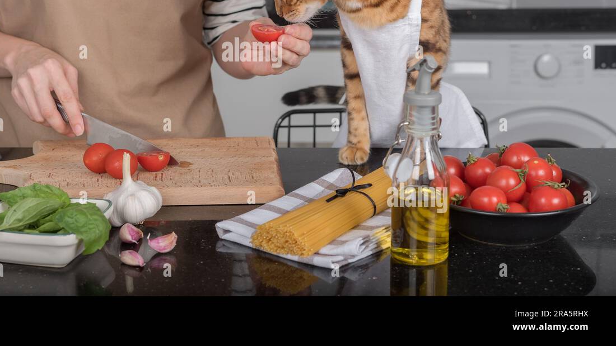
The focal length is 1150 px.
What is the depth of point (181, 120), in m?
2.138
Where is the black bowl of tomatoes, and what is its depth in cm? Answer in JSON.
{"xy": [514, 196], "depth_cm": 151.0}
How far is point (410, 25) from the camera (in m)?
1.735
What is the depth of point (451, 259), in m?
1.475
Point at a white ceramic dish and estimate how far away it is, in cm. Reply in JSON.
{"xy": [28, 241], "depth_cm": 142.4}
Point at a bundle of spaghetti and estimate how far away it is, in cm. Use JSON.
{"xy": [323, 219], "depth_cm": 149.9}
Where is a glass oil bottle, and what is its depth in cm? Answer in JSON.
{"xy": [420, 179], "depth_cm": 142.5}
